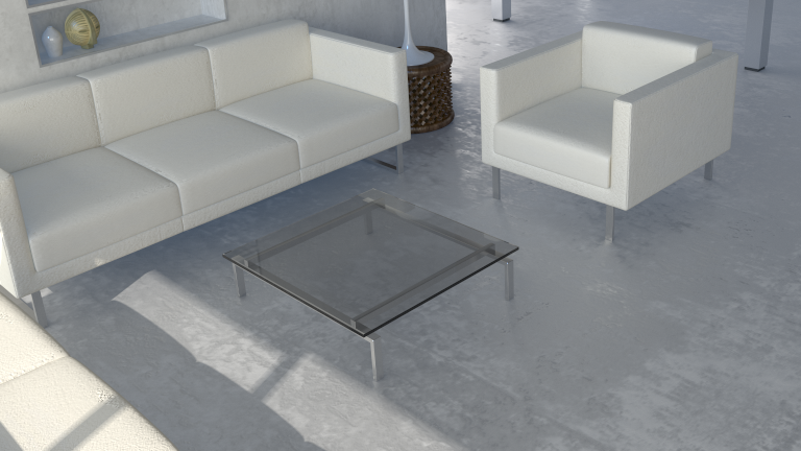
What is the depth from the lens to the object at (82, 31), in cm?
406.2
